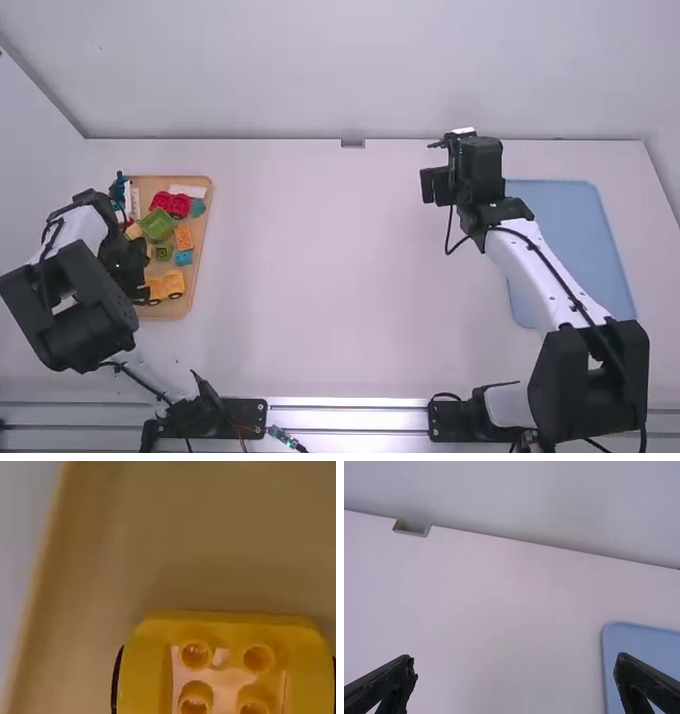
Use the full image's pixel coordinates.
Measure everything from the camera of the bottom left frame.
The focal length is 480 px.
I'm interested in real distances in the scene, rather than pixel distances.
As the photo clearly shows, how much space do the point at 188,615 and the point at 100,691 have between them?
0.045 metres

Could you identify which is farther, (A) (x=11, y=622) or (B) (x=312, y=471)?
(A) (x=11, y=622)

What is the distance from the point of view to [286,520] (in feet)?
0.449

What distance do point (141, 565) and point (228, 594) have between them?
0.028 m

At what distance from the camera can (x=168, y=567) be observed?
0.146 meters

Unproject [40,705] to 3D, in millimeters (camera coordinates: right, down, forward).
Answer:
(-44, 41, 164)

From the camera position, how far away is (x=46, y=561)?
0.143 meters

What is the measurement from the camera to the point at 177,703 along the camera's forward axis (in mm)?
131

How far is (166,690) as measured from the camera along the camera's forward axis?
0.424 feet

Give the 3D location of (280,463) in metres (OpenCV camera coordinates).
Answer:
(0.032, -0.034, 0.133)

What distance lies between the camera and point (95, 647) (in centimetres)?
15.6

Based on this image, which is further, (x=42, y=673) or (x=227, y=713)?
(x=42, y=673)

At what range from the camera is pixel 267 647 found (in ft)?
0.407

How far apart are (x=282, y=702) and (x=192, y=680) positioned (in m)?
0.026

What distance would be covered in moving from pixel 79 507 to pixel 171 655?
0.052 metres

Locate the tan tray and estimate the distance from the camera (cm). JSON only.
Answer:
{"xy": [257, 535], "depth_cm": 13.9}

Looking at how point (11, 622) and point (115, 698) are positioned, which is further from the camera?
point (11, 622)

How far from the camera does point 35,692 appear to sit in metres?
0.162
